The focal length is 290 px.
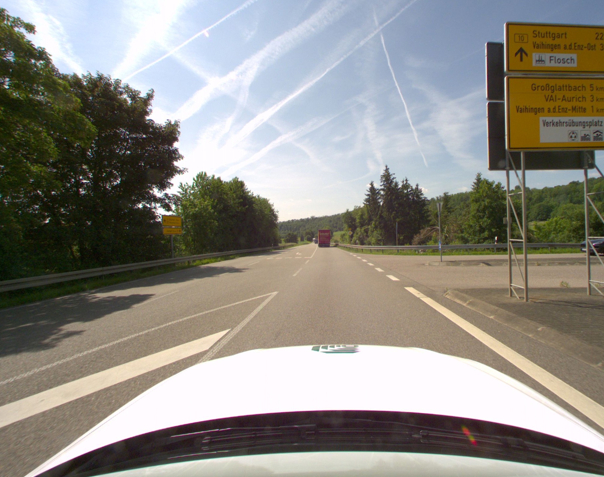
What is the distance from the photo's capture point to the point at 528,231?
30527mm

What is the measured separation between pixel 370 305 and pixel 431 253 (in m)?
19.0

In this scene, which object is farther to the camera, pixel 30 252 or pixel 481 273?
pixel 30 252

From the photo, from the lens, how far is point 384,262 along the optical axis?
57.0 feet

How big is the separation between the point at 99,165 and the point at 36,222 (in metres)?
4.93

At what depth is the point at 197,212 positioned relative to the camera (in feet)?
98.4

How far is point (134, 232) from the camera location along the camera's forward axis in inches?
708

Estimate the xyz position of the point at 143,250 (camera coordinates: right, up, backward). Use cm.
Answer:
(-968, -75, -1895)

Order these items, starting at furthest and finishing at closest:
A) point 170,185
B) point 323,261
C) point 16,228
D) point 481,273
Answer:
point 170,185 > point 323,261 > point 16,228 > point 481,273

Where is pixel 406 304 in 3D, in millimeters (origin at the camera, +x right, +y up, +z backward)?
(2288, -1432, -6087)

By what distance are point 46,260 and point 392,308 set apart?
15.1 metres

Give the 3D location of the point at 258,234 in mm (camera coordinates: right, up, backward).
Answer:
(-7117, 670, -49395)

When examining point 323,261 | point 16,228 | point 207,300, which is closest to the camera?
point 207,300

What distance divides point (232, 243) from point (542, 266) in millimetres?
32769

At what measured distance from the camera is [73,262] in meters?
15.8

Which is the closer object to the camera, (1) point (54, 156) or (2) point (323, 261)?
(1) point (54, 156)

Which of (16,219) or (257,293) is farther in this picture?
(16,219)

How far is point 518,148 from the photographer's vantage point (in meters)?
5.42

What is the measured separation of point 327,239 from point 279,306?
56339 millimetres

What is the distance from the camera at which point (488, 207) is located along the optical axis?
2628 cm

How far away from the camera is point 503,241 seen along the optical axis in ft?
81.3

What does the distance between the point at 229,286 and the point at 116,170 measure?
12.4 meters

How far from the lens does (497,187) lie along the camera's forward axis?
2667 centimetres
